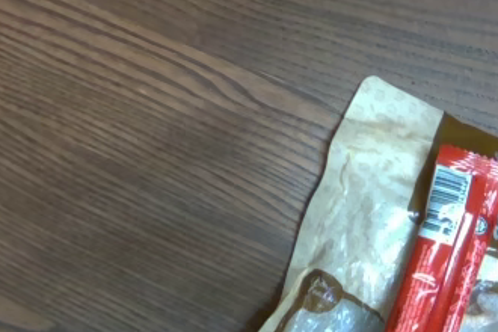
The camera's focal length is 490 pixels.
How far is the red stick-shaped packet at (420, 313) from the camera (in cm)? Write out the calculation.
True size ~ 2.7 cm
Edges: (395, 305), (458, 326)
Size in the image = sqrt((458 - 395)**2 + (326 - 305)**2) = 66 px
Depth = focal length * true size / size in the image = 490 * 2.7 / 66 = 20.0 cm
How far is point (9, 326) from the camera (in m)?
0.261
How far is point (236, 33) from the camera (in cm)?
25.6
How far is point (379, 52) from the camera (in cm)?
25.1
